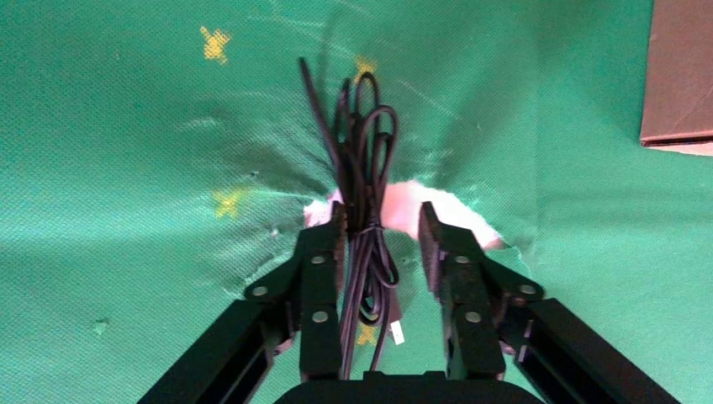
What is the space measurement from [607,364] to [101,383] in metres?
0.184

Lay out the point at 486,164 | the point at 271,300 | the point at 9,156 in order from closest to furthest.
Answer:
1. the point at 271,300
2. the point at 9,156
3. the point at 486,164

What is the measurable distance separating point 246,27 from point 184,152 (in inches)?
2.39

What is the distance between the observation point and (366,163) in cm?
16.7

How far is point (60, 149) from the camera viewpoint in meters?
0.146

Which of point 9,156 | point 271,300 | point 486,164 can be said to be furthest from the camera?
point 486,164

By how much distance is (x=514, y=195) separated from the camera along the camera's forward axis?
0.193m

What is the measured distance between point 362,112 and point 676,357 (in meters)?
0.243

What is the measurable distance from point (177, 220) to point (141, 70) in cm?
6.4

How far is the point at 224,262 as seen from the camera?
0.531 feet

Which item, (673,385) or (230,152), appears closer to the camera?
(230,152)

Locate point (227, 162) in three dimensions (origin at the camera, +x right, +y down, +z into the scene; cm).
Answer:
(-5.7, -1.9, 16.0)

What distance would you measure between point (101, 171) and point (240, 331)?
0.108 metres

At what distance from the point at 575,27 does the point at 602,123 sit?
5.4cm

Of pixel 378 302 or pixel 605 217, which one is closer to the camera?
pixel 378 302

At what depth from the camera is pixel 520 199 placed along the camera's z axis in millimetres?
194

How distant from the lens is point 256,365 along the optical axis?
0.094 meters

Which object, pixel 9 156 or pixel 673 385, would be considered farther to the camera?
pixel 673 385

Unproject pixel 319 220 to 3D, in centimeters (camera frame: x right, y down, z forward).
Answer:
(-1.8, 0.7, 16.9)

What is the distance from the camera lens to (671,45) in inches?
7.78

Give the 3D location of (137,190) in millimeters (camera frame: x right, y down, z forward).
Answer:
(-93, -7, 153)

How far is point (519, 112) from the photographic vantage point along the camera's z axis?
0.190 m

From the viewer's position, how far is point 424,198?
18.1 cm
